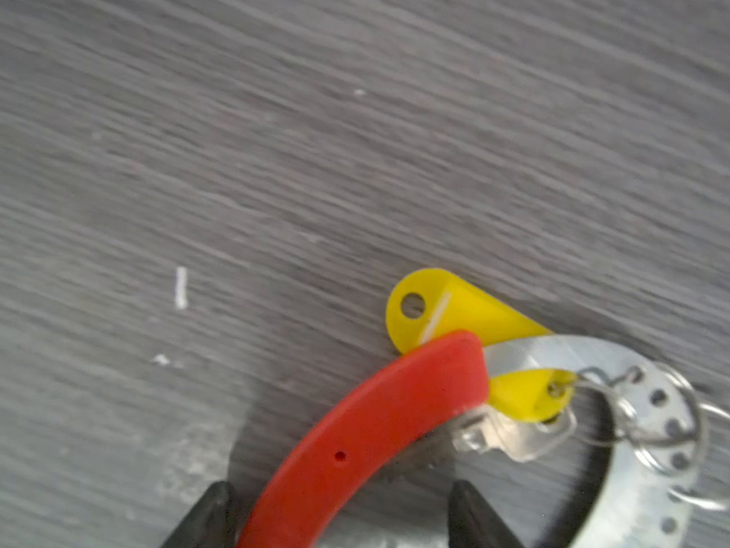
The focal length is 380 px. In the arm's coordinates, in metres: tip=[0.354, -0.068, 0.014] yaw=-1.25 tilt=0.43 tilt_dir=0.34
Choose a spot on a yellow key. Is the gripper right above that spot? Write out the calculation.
Yellow key: at (444, 306)
Where the gripper would land: (334, 508)
Offset right in the picture ≈ 0.027 m
Offset up in the picture ≈ 0.048 m
Picture right, in the arm's axes = (cos(yaw), sin(yaw)) = (cos(-1.25), sin(-1.25)) = (0.315, -0.949)
Picture up, in the arm's axes = (-sin(yaw), cos(yaw)) = (0.949, 0.315)
Move = offset right · picture right + offset up · picture up = 0.027 · (0.315, -0.949) + 0.048 · (0.949, 0.315) = (0.054, -0.011) m
New position = tip + move = (0.354, -0.068) + (0.054, -0.011) = (0.408, -0.079) m
Distance to move = √(0.054² + (-0.011)²) = 0.055 m
Lined up (within 0.02 m)? 0.055 ≥ 0.02, so no
